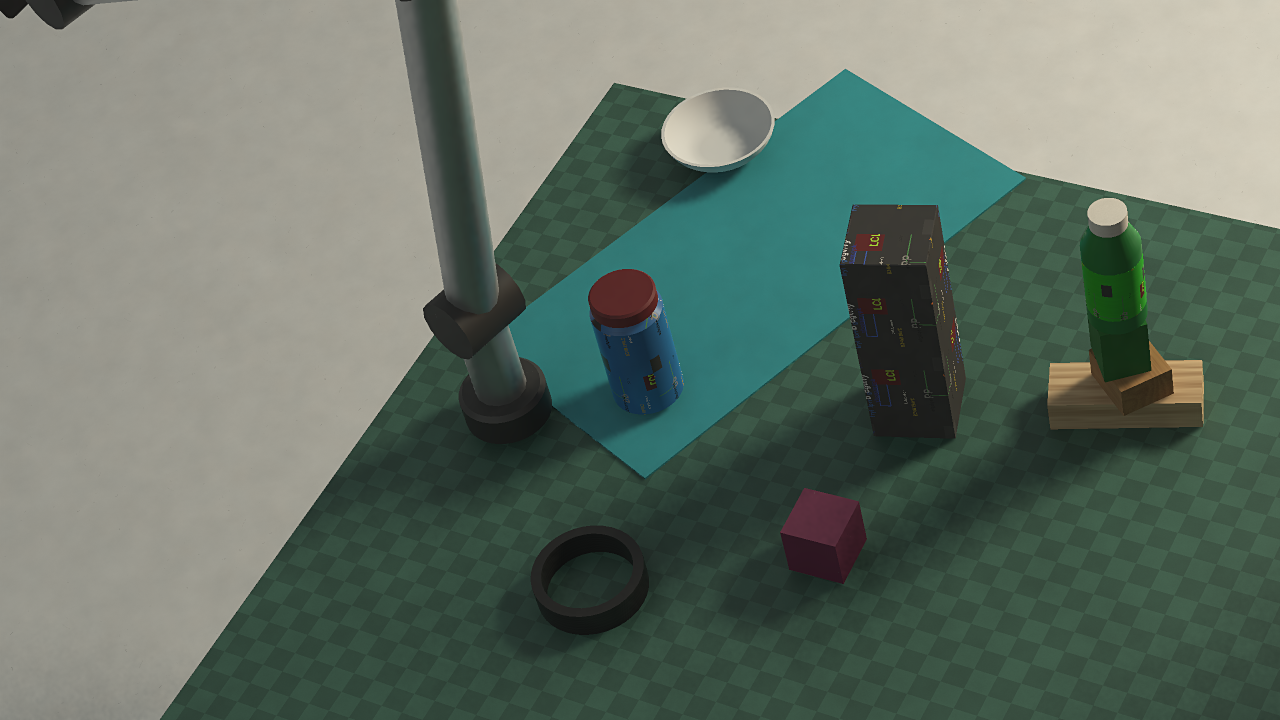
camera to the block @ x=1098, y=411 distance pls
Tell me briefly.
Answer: 7.6 feet or so.
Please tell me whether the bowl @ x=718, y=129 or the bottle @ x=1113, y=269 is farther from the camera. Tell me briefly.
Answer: Probably the bowl.
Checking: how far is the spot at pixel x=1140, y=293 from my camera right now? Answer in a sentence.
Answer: The camera is 7.3 feet from the spot at pixel x=1140, y=293.
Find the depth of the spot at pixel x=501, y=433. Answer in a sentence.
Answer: The depth is 8.0 feet.
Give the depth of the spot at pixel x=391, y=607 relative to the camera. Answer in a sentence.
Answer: That's 7.7 feet.
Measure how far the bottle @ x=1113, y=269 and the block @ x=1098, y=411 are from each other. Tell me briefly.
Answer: Looks like 0.6 feet.
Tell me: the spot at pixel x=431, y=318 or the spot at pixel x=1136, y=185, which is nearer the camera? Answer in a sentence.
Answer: I'd say the spot at pixel x=431, y=318.
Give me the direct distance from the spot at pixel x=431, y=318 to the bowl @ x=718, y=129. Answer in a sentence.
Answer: My estimate is 1.4 feet.
